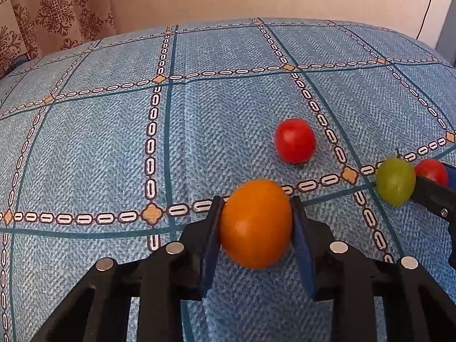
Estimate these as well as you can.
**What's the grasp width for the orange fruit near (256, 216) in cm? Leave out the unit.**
3.2

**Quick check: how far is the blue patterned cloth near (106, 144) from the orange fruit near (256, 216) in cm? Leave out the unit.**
12.3

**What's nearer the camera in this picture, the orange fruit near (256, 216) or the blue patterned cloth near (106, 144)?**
orange fruit

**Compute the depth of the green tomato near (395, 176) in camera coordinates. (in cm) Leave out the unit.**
12.6

